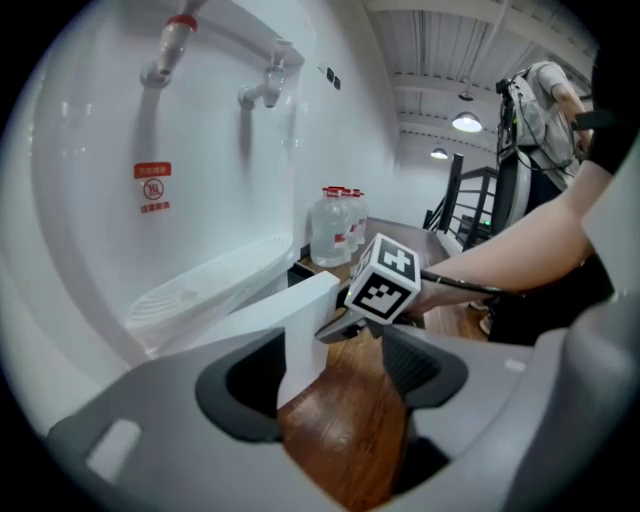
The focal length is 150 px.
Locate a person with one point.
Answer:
(545, 90)

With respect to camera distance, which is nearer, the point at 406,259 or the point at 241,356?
the point at 241,356

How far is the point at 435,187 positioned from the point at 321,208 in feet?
14.074

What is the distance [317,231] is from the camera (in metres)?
0.951

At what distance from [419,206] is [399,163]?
1.333m

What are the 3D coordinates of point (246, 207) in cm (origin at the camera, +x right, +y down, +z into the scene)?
(-10.2, -6.2, 18.3)

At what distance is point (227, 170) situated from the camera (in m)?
0.142

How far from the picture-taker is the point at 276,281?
1.013ft

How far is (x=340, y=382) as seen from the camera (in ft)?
1.276

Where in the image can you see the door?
(305, 320)

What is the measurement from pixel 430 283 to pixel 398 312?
0.057 m

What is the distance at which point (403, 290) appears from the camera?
0.145 meters

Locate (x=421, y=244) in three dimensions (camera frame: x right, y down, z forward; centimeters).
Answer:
(118.5, -11.5, 161.7)

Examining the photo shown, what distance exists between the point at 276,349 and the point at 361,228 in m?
1.343

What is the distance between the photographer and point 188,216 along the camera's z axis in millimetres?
120

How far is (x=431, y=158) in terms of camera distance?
10.679ft

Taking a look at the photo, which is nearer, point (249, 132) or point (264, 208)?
point (249, 132)

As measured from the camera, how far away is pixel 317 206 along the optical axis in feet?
2.988

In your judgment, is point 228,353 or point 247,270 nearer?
point 228,353
